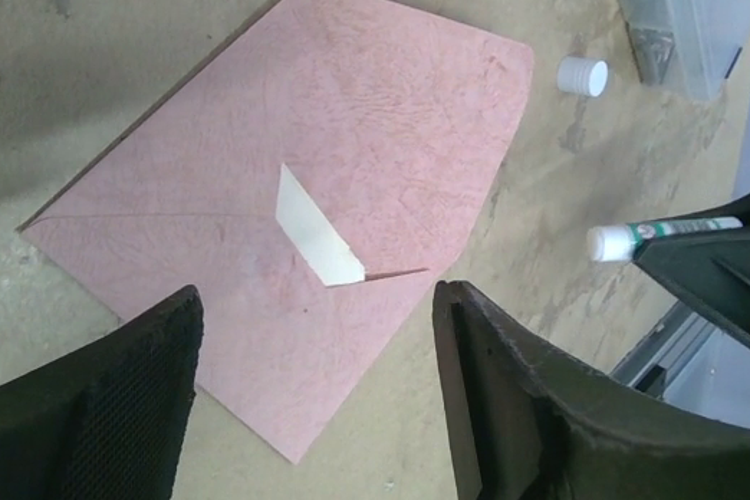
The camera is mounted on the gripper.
Q: Tell me how much farther the gripper must advance to line up with the glue stick. Reply in plain English.
A: The remaining forward travel before the fingers are even with the glue stick is 0.099 m.
Q: From the tips of the fingers, how far is it to the small white cylindrical cap near (582, 76)? Reply in plain English.
A: The small white cylindrical cap near (582, 76) lies roughly 0.240 m from the fingertips.
Q: Before grasping the glue stick, does the gripper need to go left? (yes/no)
A: No
